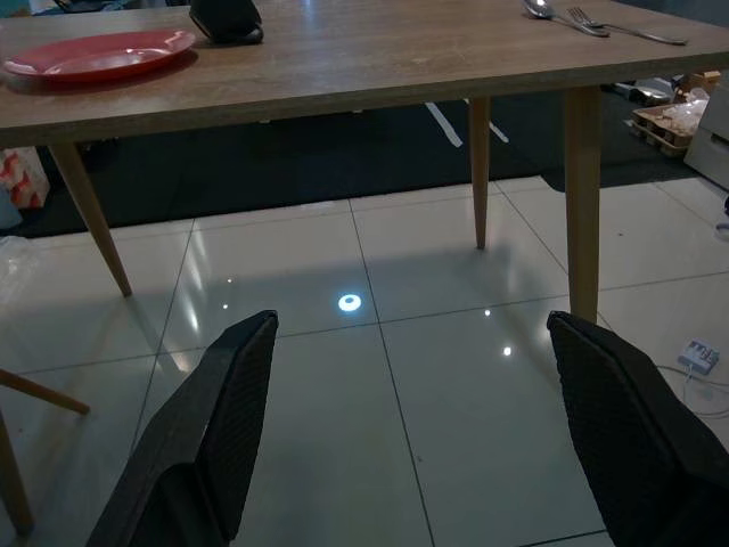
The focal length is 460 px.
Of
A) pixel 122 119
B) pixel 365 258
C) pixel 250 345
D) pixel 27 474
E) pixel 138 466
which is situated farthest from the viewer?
pixel 365 258

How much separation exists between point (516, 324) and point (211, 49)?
3.043 feet

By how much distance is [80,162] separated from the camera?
3.355ft

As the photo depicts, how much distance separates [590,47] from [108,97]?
0.530m

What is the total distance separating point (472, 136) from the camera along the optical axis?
44.62 inches

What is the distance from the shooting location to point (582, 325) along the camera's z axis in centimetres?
9.8

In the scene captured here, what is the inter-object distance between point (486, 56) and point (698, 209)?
145.2 cm

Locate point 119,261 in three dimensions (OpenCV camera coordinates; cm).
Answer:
(-66.2, -1.2, 123.0)

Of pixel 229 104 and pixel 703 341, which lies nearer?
pixel 229 104

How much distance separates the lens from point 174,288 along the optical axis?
1.334 m

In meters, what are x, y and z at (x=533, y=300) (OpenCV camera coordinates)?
(0.451, 0.092, 1.245)

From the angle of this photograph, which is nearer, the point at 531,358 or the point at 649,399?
the point at 649,399

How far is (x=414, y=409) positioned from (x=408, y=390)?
0.052 m

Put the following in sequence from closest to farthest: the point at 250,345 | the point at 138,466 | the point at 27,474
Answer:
the point at 138,466
the point at 250,345
the point at 27,474

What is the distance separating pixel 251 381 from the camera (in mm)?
83

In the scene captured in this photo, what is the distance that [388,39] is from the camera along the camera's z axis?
2.007 ft

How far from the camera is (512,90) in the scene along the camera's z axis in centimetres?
47.2

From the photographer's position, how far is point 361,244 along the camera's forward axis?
147.2cm

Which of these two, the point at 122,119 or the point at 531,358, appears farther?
the point at 531,358

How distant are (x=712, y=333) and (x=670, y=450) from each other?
1.350 meters

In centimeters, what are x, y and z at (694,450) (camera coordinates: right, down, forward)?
(4.8, 2.7, 6.8)

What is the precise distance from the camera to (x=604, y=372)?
0.269 feet

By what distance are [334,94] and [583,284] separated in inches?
21.49
